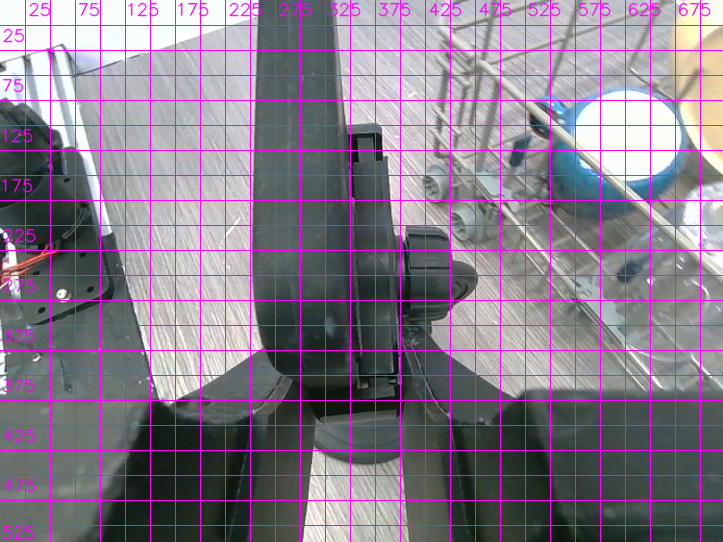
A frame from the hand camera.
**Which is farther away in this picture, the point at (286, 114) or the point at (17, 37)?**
point at (17, 37)

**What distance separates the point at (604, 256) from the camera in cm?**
36.8

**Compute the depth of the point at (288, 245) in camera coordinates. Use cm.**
6.1

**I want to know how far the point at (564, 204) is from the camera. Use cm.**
32.2

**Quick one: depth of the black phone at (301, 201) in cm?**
6.2

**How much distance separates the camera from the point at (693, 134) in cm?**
34.8

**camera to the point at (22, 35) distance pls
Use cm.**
55.7

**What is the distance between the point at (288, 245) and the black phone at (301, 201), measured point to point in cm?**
0.6

